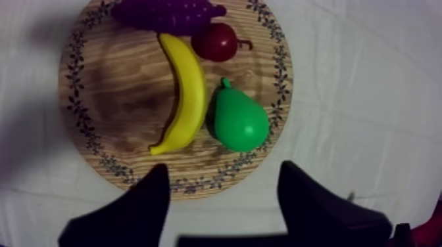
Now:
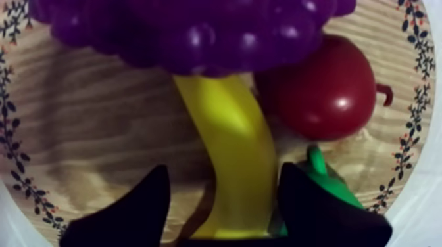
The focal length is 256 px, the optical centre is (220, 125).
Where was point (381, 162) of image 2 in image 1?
[266, 89]
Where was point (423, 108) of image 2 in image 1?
[283, 57]
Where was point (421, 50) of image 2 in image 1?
[272, 29]
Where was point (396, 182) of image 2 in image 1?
[282, 102]
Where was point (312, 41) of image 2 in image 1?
[205, 18]
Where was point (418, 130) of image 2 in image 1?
[284, 70]
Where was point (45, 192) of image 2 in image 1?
[87, 109]
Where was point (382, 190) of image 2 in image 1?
[274, 106]
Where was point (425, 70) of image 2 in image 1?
[277, 38]
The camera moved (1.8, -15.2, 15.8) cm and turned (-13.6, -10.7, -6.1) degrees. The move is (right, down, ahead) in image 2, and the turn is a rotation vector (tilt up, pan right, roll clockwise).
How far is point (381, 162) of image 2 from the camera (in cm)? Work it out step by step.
Match in image 1: (266, 89)
Lens distortion: too large to triangulate
Depth by eye ≈ 16.5 cm
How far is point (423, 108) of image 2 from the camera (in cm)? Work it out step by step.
Match in image 1: (283, 57)
Lens distortion: too large to triangulate
Depth by eye ≈ 14.6 cm
